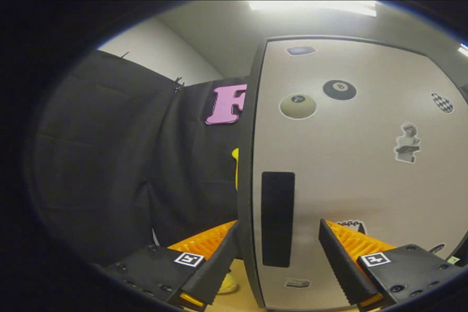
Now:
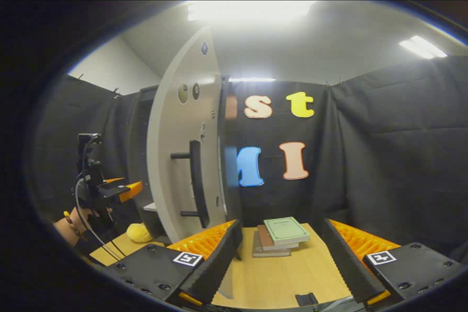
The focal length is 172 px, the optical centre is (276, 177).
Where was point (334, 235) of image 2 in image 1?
on the gripper
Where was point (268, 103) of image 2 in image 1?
hidden
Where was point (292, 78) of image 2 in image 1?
hidden
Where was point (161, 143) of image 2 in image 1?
moved
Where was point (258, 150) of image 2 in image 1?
hidden
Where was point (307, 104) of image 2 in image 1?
hidden
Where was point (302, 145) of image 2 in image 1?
hidden
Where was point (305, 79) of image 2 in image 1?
hidden
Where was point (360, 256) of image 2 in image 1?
on the gripper
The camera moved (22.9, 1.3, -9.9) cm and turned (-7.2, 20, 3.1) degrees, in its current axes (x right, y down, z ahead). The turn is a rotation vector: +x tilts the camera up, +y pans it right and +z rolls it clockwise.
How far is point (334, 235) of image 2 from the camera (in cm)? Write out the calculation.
In image 1: it moves with the camera, so can't triangulate
Estimated depth ≈ 11.9 cm
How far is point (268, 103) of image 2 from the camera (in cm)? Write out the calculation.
In image 1: hidden, so can't triangulate
Estimated depth ≈ 99.5 cm
